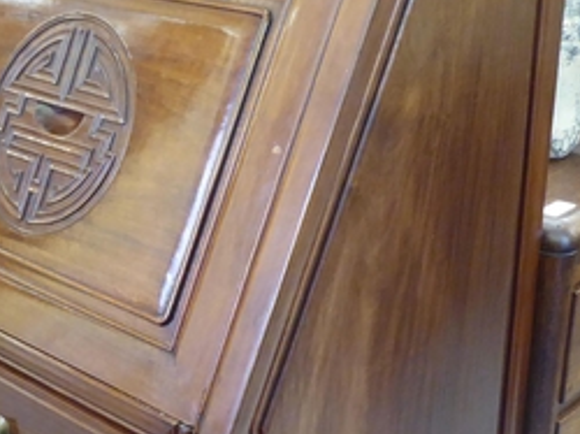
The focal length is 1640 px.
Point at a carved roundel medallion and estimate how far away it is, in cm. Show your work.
Pixel: (59, 124)
Edge pixels: (24, 230), (93, 17)
Span in pixels = √((93 − 24)² + (230 − 17)²) = 224 px
Real span ≈ 19.8 cm
Depth = focal length × real span / span in pixels = 1640 × 19.8 / 224 = 145.0 cm
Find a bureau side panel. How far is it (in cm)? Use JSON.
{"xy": [400, 411], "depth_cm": 147.6}
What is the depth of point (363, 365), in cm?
140.6
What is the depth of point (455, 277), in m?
1.464
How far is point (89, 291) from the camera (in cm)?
139.4
